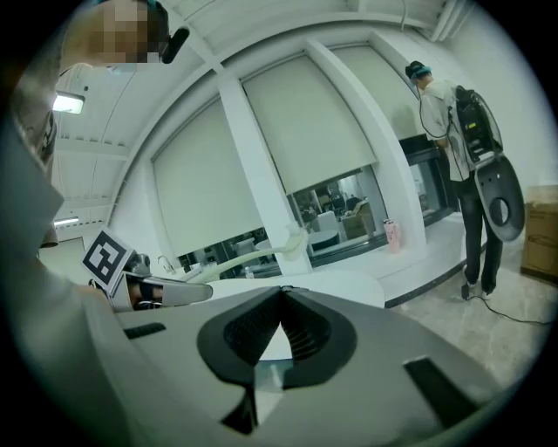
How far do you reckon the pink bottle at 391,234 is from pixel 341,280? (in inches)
19 inches
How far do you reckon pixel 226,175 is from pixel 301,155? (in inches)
28 inches
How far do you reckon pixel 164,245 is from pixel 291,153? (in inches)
77 inches
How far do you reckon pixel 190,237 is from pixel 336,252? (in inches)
64 inches
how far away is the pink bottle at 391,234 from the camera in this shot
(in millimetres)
775 millimetres
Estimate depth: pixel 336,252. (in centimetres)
115 centimetres
